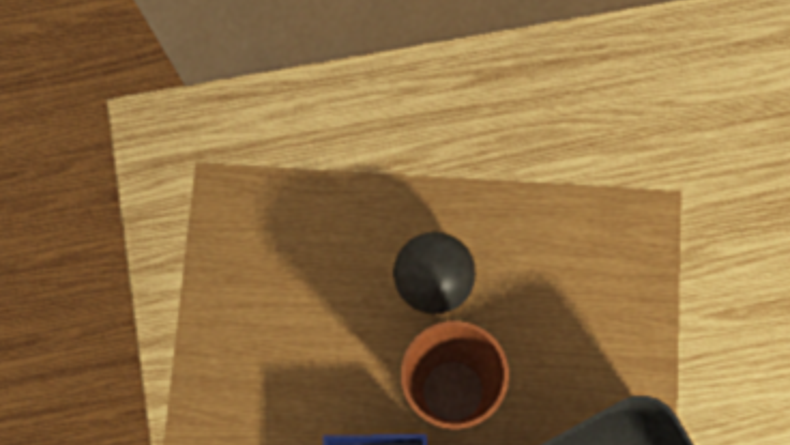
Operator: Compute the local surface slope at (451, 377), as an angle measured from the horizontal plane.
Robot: Approx. 1°
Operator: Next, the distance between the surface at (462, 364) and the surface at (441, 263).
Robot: Approx. 9.5 cm
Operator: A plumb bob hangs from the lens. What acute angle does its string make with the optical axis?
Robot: Approx. 16°
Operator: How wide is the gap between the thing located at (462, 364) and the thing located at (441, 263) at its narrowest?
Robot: Approx. 2.9 cm
